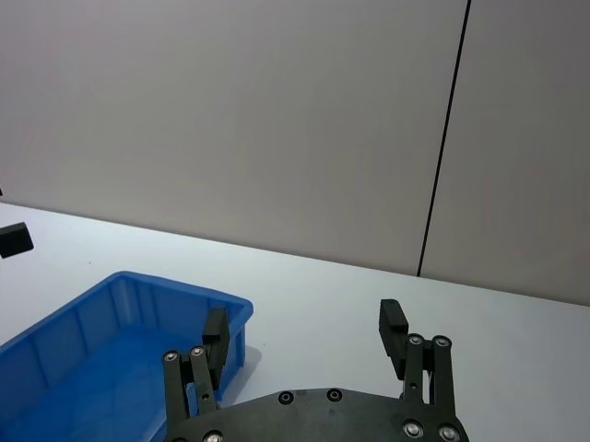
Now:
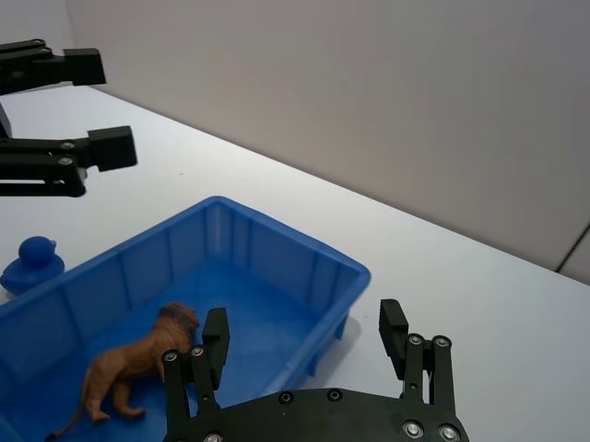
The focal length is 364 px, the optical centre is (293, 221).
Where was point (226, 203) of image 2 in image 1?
[129, 275]
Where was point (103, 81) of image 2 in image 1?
[1, 193]
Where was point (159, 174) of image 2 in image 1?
[67, 267]
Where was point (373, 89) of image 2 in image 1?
[244, 162]
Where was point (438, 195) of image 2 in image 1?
[315, 235]
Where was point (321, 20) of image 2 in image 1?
[191, 116]
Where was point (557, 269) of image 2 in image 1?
[417, 274]
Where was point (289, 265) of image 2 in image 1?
[190, 316]
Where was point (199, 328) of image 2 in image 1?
[117, 387]
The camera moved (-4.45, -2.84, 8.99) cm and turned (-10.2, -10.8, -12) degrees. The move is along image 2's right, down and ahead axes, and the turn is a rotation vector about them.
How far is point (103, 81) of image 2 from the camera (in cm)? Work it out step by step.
Match in image 1: (1, 193)
Lens distortion: small
With the camera's turn undone = (1, 193) rotated by (10.2, 10.8, 12) degrees = (108, 84)
Disparity in x = 108 − 103 = 5 px, too small to triangulate
Depth by eye ≈ 21.7 cm
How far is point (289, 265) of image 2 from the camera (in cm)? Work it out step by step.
Match in image 1: (190, 316)
Lens distortion: small
With the camera's turn undone = (190, 316) rotated by (10.2, 10.8, 12) degrees = (253, 232)
Disparity in x = 253 − 289 = -36 px
Pixels from centre = 253 − 293 = -40 px
Depth = (focal length × move right − pixels from centre × move ahead) / disparity = (364 × (-4.45) − (-40) × 8.99) / (-36) = (-1619.8 − (-359.6)) / (-36) = -1260.2 / (-36) = 35.0 cm
